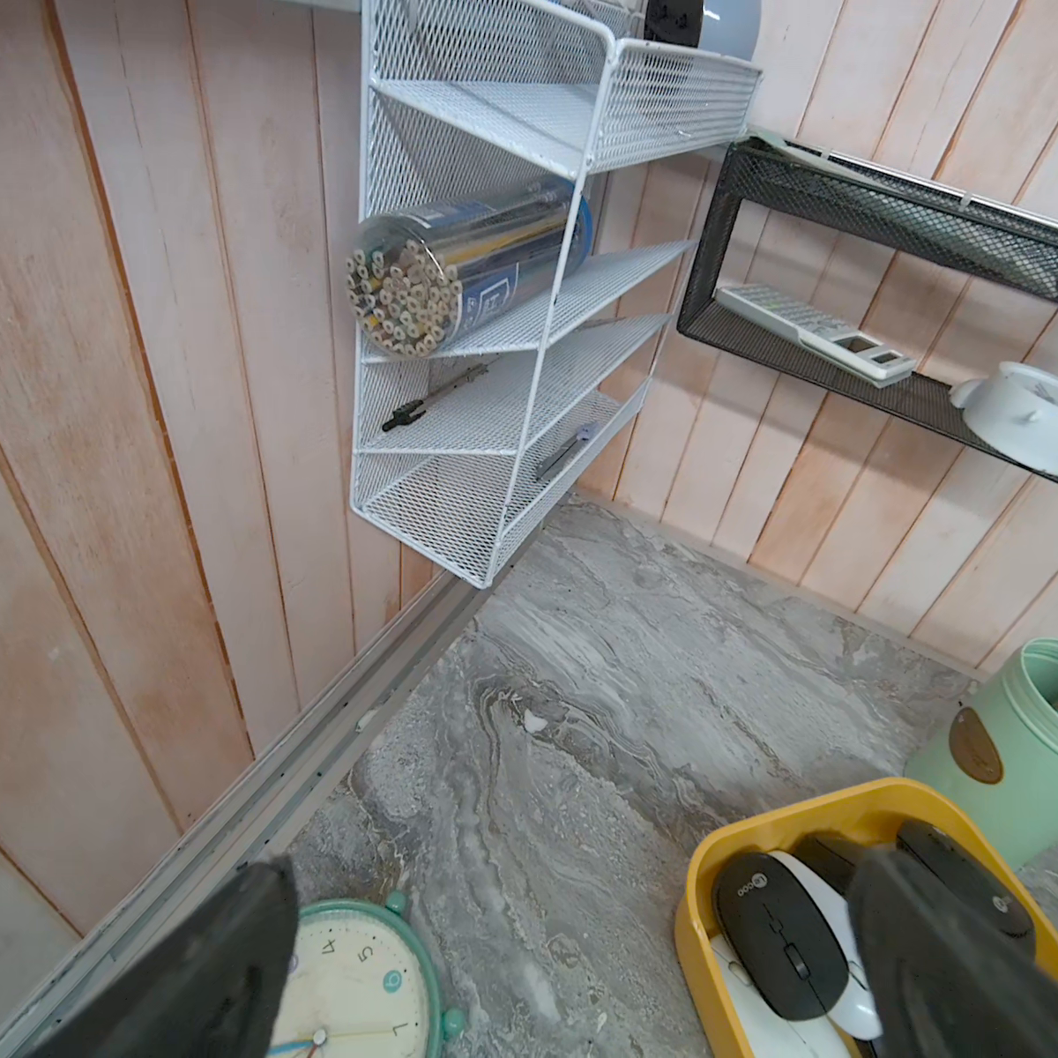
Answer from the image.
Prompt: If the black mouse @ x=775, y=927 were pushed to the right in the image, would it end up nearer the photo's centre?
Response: No

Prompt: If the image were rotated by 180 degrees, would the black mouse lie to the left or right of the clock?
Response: Left

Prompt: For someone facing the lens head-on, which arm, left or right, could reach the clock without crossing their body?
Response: Right

